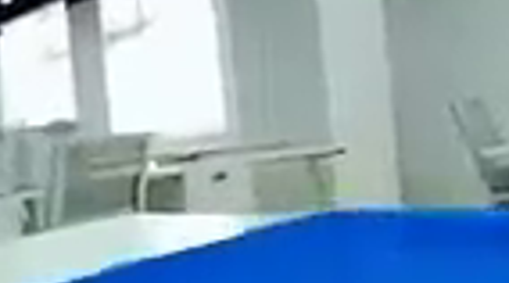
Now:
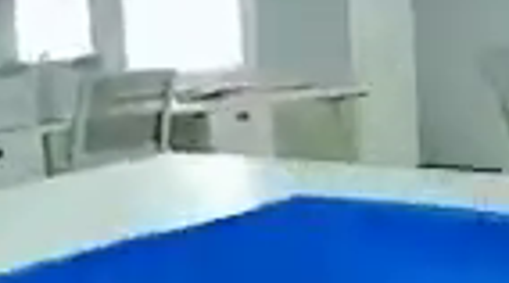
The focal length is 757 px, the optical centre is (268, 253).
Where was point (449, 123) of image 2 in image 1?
[426, 174]
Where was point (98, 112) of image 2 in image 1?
[76, 177]
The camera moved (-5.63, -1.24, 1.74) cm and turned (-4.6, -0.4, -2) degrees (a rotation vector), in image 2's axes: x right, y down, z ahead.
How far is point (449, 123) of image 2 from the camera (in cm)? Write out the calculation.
Match in image 1: (426, 174)
Lens distortion: too large to triangulate
Depth ≈ 509.7 cm
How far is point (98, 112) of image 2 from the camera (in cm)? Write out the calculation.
Match in image 1: (76, 177)
Lens distortion: too large to triangulate
Depth ≈ 266.4 cm
